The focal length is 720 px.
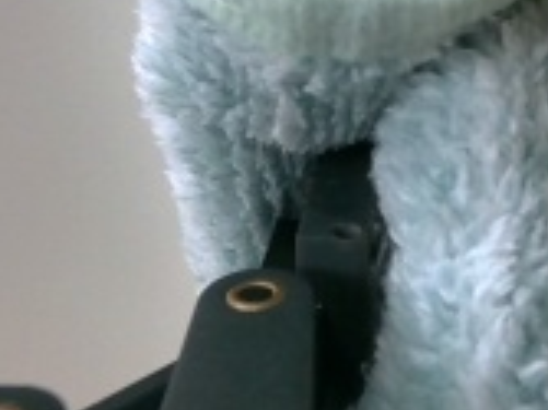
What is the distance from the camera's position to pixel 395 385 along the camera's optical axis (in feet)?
0.219

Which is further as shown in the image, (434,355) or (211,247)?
(211,247)

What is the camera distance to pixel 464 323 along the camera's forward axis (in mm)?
64

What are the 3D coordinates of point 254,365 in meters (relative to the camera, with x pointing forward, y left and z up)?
(0.064, 0.001, -0.014)

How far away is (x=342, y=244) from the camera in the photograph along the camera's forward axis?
0.074 meters

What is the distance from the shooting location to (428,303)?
6.7 centimetres

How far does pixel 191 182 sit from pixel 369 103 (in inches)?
0.98

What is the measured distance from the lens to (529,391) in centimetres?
6.1

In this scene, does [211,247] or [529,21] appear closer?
[529,21]

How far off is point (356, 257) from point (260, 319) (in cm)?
1.2

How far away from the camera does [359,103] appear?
7.8 cm

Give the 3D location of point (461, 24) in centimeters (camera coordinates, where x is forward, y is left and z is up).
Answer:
(6.9, -1.9, 1.8)

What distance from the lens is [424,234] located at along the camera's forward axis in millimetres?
69

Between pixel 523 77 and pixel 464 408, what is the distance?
0.033 m

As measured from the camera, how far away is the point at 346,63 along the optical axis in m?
0.073

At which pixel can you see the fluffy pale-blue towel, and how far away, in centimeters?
(493, 21), 7.1 centimeters
